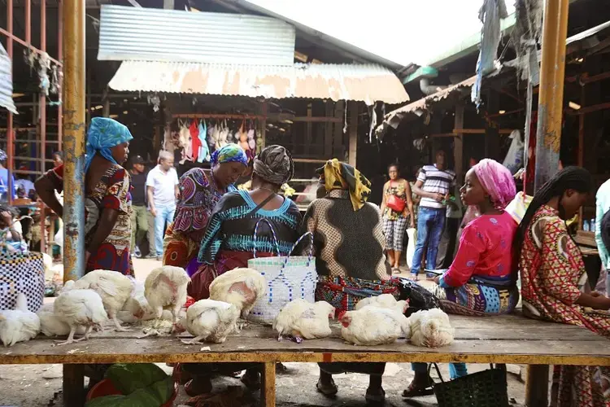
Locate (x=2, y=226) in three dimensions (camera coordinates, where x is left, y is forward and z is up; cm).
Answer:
(350, 592, -27)

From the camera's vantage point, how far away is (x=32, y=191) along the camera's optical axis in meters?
9.29

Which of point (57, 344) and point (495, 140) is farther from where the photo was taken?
point (495, 140)

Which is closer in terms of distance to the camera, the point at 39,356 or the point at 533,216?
the point at 39,356

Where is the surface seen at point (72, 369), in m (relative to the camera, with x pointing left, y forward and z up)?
(1.47, 3.23, -1.05)

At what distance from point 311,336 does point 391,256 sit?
26.6 feet

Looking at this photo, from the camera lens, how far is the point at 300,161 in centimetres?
1030

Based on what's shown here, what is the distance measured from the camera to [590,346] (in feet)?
8.36

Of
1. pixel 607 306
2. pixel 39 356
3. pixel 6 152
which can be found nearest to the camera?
pixel 39 356

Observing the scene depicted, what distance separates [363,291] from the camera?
315 centimetres

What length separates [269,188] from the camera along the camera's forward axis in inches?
131

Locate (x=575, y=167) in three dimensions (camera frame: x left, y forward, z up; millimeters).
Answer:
(-1646, 3107, 220)

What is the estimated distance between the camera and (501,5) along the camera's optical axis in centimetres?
536

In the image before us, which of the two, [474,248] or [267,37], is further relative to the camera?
[267,37]

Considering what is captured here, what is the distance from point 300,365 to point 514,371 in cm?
186

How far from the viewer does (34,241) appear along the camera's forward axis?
8641 millimetres

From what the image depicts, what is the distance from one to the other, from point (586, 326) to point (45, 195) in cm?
369

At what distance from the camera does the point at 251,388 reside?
391 cm

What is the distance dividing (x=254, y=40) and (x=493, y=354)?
30.6 feet

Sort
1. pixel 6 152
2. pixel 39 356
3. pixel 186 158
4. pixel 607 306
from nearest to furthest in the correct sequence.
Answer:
1. pixel 39 356
2. pixel 607 306
3. pixel 6 152
4. pixel 186 158

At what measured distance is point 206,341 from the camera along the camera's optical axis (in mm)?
2418

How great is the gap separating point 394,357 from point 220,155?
2300 millimetres

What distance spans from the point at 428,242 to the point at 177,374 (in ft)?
19.9
